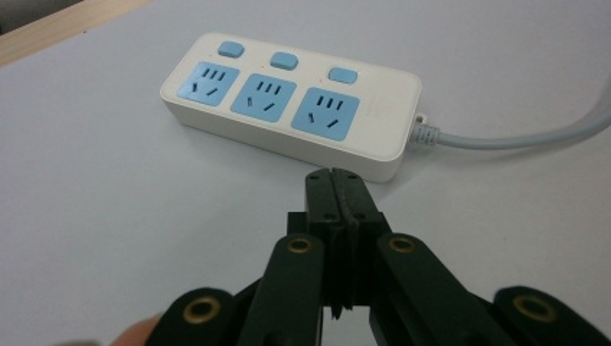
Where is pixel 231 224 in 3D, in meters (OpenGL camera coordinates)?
(-0.046, -0.032, -0.196)

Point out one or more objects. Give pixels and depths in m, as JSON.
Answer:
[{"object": "blue switches", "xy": [342, 74], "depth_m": 0.207}]

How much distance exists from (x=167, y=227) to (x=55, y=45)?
0.781ft

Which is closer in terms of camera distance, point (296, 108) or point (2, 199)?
point (296, 108)

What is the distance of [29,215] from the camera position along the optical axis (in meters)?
0.210

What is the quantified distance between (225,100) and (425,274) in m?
0.175

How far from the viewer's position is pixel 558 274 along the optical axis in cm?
16.7

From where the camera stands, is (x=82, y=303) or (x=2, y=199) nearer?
(x=82, y=303)

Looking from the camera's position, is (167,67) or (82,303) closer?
(82,303)

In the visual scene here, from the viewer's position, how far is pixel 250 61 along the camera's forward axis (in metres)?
0.220

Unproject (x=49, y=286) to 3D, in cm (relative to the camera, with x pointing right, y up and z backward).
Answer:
(-15.3, -6.8, -18.6)

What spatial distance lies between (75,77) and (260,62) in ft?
0.584

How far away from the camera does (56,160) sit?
9.05 inches

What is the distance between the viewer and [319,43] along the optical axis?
0.266 metres

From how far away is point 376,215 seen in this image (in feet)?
0.274

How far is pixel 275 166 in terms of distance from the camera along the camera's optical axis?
21.3 centimetres

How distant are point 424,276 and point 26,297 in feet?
0.755

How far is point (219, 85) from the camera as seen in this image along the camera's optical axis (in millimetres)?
211
